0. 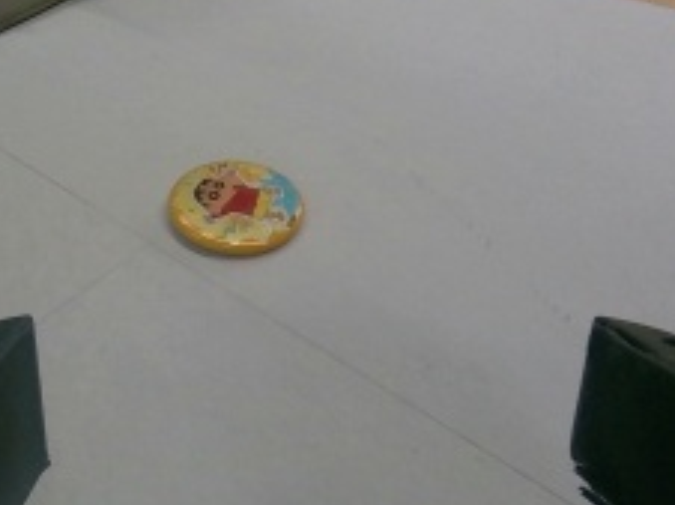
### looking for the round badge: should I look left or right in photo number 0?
left

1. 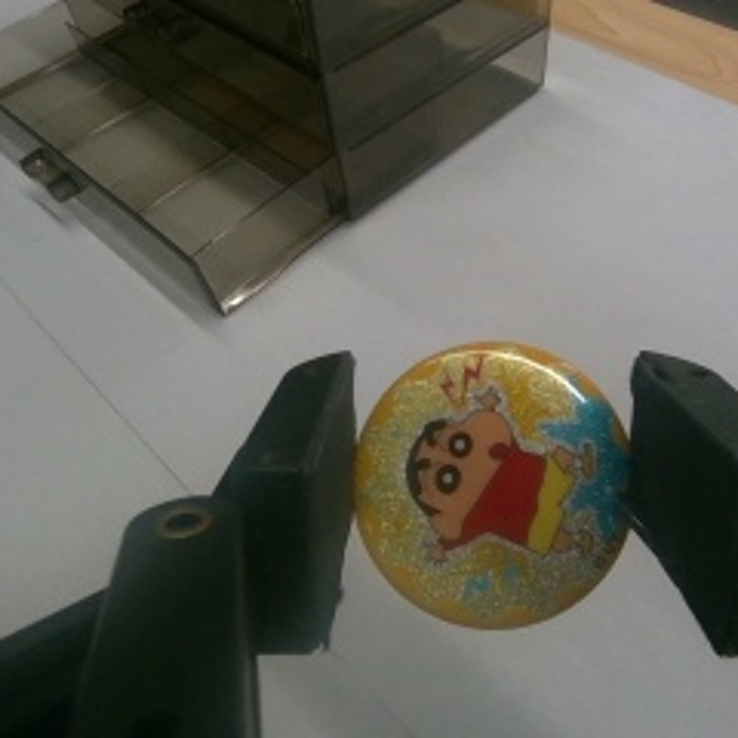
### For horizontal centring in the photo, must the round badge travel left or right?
left

